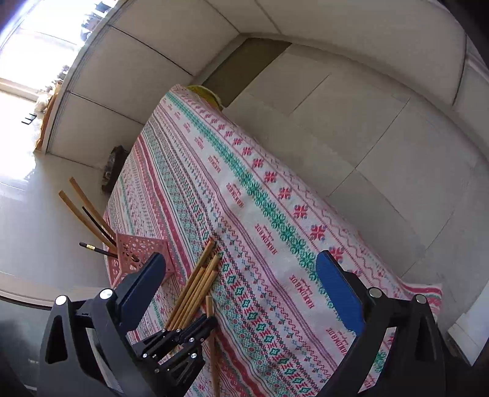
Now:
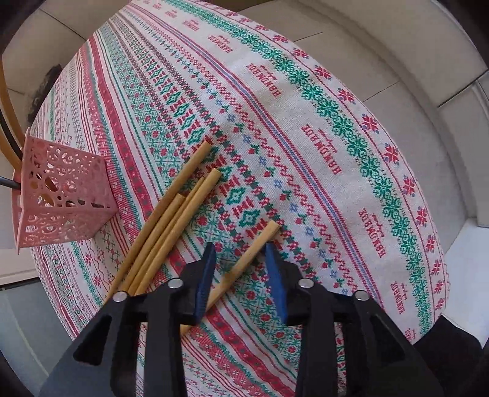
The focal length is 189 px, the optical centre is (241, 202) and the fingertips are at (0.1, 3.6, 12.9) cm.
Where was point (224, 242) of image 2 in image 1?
[222, 291]
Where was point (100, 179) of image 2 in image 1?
[164, 253]
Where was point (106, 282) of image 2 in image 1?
[167, 311]
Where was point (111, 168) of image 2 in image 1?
[170, 247]
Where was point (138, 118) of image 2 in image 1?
[181, 219]
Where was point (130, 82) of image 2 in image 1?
[173, 191]
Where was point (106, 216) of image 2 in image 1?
[168, 274]
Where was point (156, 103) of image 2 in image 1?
[188, 210]
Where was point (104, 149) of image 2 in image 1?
[165, 235]
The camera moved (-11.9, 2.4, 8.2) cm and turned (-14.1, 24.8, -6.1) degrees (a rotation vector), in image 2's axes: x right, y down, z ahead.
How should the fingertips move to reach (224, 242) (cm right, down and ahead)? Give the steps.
In image 1: (222, 291)
Lens distortion: small
Corrected for the turn = (222, 291) rotated by (14.1, -24.8, 6.1) degrees = (127, 241)
Shift in x = 127 - 224 = -97 px
Pixels from centre = 127 - 241 = -114 px
Depth = (focal length * move right - pixels from centre * move ahead) / shift = (189 * (-11.9) - (-114) * 8.2) / (-97) = (-2249.1 - (-934.8)) / (-97) = -1314.3 / (-97) = 13.5 cm
Right of the camera = (x - centre x) * depth / focal length = (224 - 241) * 13.5 / 189 = -1.2 cm
Down from the camera = (y - centre y) * depth / focal length = (242 - 202) * 13.5 / 189 = 2.9 cm
From the fingertips = (right, down, depth) - fingertips = (-1.2, 2.9, 13.5) - (0.1, 3.6, 12.9) = (-1.3, -0.7, 0.6) cm
If I closed now, would that point be between the fingertips? maybe
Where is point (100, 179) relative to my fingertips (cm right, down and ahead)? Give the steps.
In image 1: (164, 253)
Lens distortion: too large to triangulate
Depth by eye: about 13.9 cm
Right of the camera: about -13.1 cm
Down from the camera: about -2.2 cm
From the fingertips = (right, down, depth) - fingertips = (-13.1, -2.2, 13.9) - (0.1, 3.6, 12.9) = (-13.2, -5.8, 1.0) cm
If I closed now, would that point be between the fingertips? no
